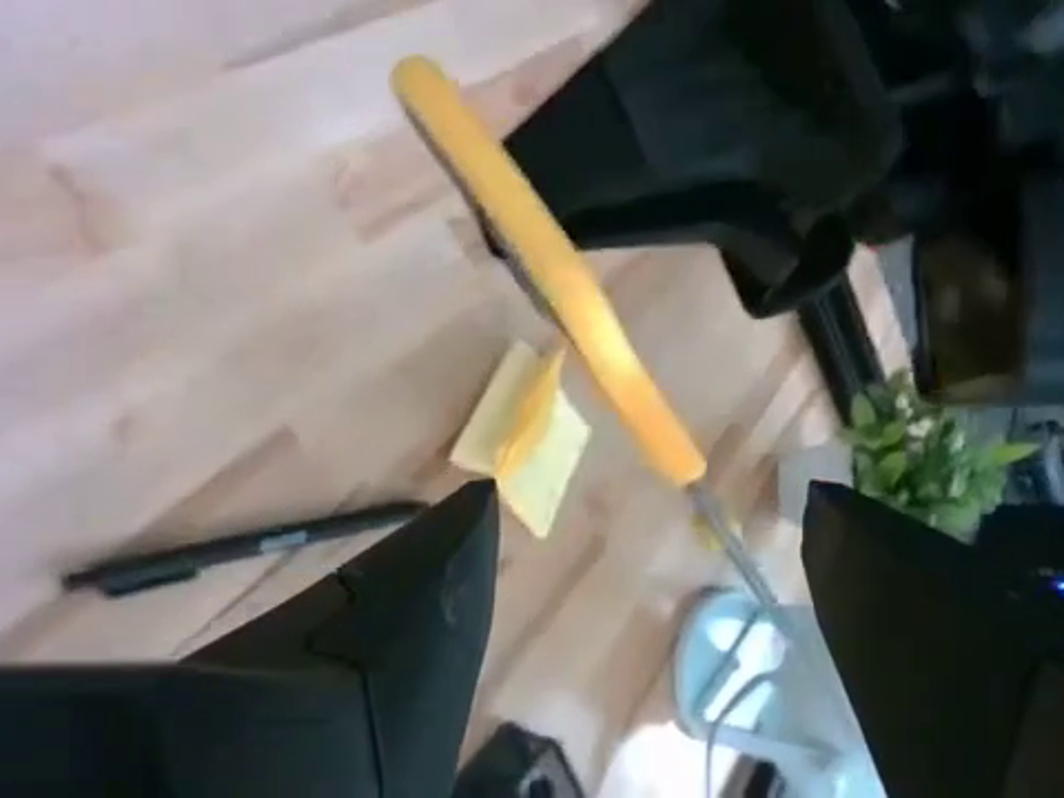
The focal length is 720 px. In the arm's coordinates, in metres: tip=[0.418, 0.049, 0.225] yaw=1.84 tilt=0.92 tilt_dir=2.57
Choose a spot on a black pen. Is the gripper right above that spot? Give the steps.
Black pen: at (136, 573)
Going straight down, the gripper lands at: (199, 527)
Gap right in the picture ≈ -0.020 m
Gap up in the picture ≈ -0.016 m
Picture right, in the arm's axes = (cos(yaw), sin(yaw)) = (cos(1.84), sin(1.84)) = (-0.266, 0.964)
Picture up, in the arm's axes = (-sin(yaw), cos(yaw)) = (-0.964, -0.266)
Move = gap right * picture right + gap up * picture up = -0.020 * (-0.266, 0.964) + (-0.016) * (-0.964, -0.266) = (0.021, -0.015) m
Target = tip + move = (0.418, 0.049) + (0.021, -0.015) = (0.439, 0.034) m
Length of the move = sqrt(0.021^2 + (-0.015)^2) = 0.026 m
Lined up (within 0.02 m)? 0.026 >= 0.02, so no
